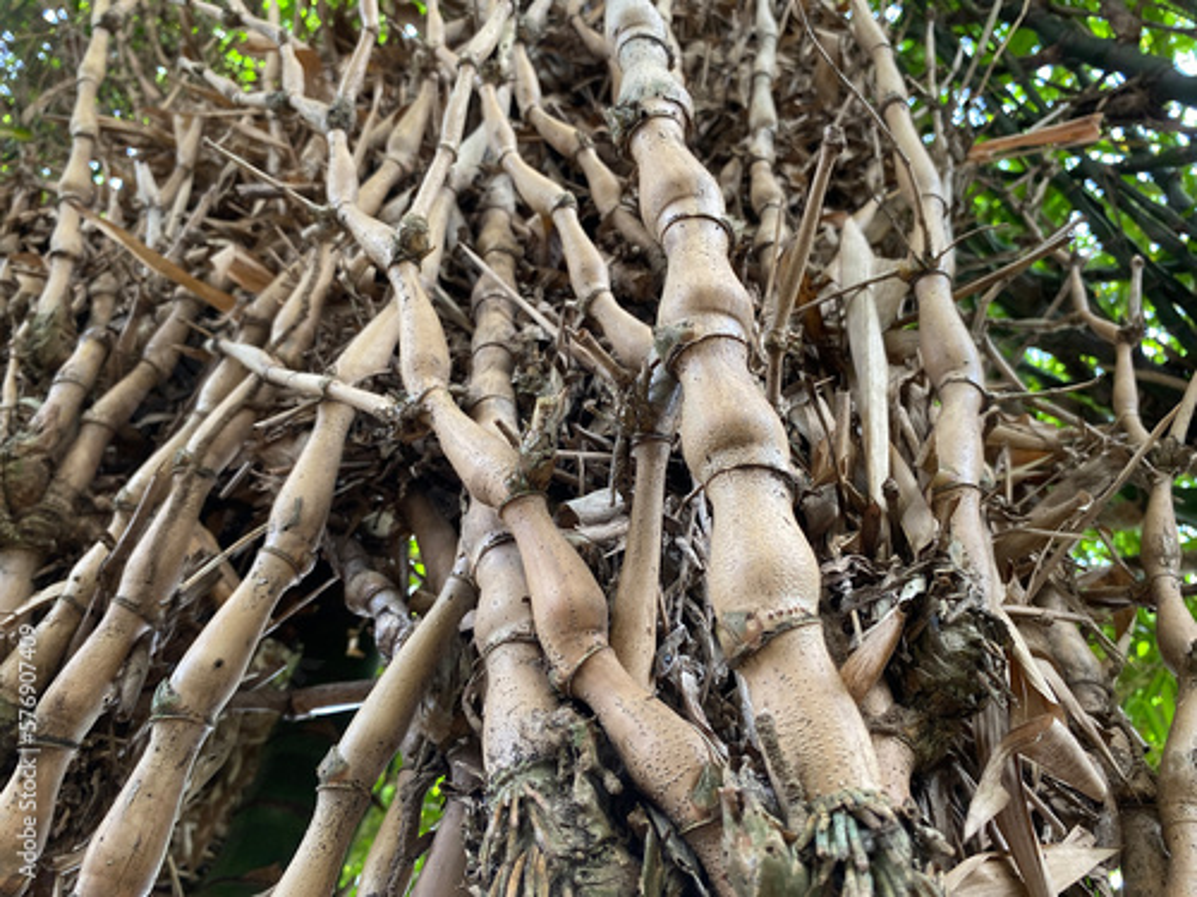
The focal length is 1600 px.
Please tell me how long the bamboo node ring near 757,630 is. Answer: Estimated 54mm.
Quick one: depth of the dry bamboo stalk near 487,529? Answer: The depth is 1056mm.
